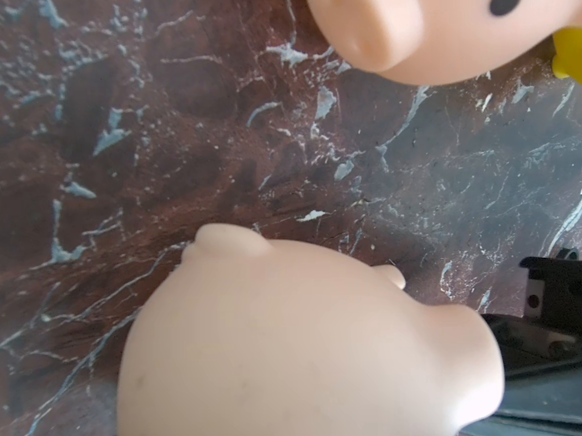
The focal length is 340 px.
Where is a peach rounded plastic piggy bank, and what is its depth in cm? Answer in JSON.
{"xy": [303, 387], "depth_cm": 7.1}
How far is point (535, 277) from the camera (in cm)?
15.7
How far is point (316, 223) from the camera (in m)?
0.171
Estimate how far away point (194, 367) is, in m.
0.073
